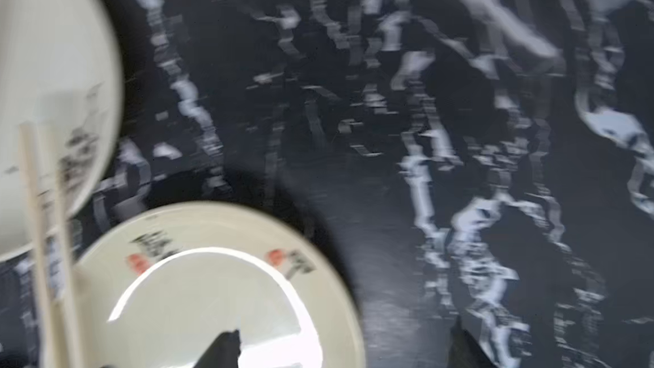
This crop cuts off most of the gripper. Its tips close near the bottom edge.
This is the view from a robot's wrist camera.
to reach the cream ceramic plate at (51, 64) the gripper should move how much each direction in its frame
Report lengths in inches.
left 5.8, up 1.3, forward 4.5
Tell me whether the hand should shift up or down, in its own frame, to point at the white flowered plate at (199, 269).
down
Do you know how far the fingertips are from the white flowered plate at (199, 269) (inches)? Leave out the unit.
4.9
